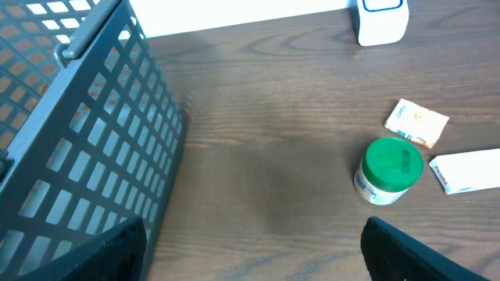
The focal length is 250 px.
Could you estimate how far the long white package seen at (466, 171) is from the fingertips of the gripper? Tell me briefly. Answer: My estimate: 15.2 in.
With 4 in more along my pointing direction, would I still be short of the green-lidded jar seen at (389, 171)? Answer: yes
Operator check: the green-lidded jar seen at (389, 171) left or right of TCP? Tell me briefly. Answer: Hmm, right.
